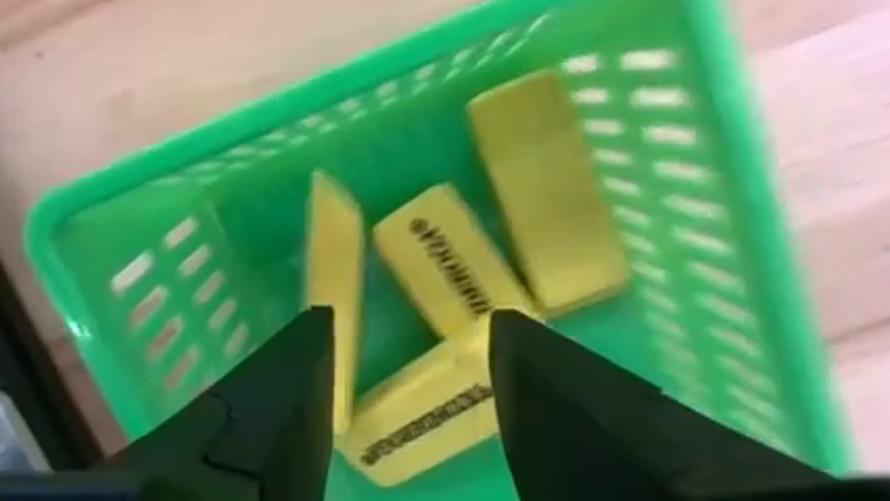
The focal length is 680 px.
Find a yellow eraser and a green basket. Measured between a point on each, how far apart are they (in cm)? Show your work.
Yellow eraser: at (523, 115), depth ≈ 15.3 cm
Green basket: at (723, 324), depth ≈ 13.9 cm
Gap across the image ≈ 5.9 cm
Depth gap = 15.3 - 13.9 = 1.4 cm
Distance = √(gap across the image² + depth gap²) = √(5.9² + 1.4²) = 6.1 cm
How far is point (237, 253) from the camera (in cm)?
16.9
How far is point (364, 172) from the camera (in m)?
0.163
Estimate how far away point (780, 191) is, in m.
0.166
